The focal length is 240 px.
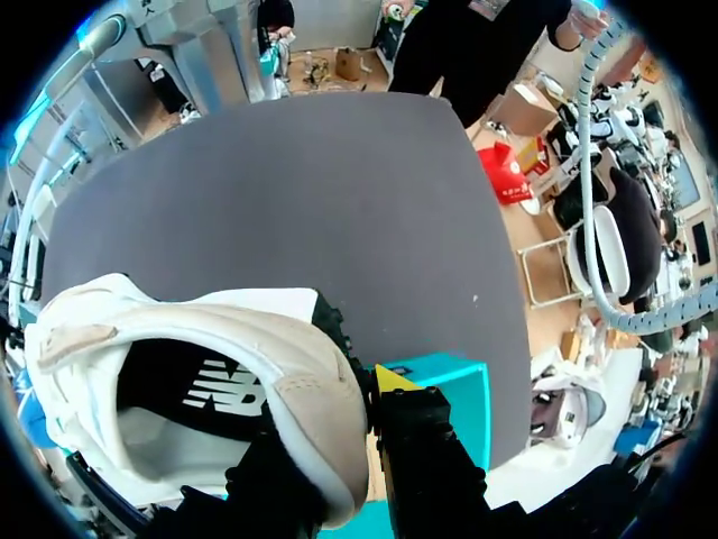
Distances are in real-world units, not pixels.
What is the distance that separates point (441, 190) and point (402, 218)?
120 millimetres

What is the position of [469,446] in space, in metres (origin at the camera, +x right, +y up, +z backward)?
(0.172, -0.262, -0.263)

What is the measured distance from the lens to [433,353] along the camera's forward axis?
1.256ft

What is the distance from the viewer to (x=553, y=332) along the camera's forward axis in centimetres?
125.0

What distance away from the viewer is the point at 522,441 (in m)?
0.36

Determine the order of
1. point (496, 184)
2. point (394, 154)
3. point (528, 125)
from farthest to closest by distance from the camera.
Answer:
point (528, 125) → point (496, 184) → point (394, 154)

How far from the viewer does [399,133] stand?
47.7cm

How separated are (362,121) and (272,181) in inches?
10.14

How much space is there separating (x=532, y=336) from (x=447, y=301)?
52.77 inches

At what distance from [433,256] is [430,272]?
0.103ft

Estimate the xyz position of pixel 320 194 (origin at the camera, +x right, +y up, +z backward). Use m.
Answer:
(-0.068, 0.150, -0.422)

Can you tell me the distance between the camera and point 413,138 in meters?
0.48

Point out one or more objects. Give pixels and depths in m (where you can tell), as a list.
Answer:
- sneaker [226,372]
- shoebox [454,387]: 0.321 m

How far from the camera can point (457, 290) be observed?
1.354 ft

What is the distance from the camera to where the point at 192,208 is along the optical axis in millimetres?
390

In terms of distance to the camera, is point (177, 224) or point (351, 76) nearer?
point (177, 224)

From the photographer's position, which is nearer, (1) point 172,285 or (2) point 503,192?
(1) point 172,285

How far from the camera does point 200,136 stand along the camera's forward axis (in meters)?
0.43
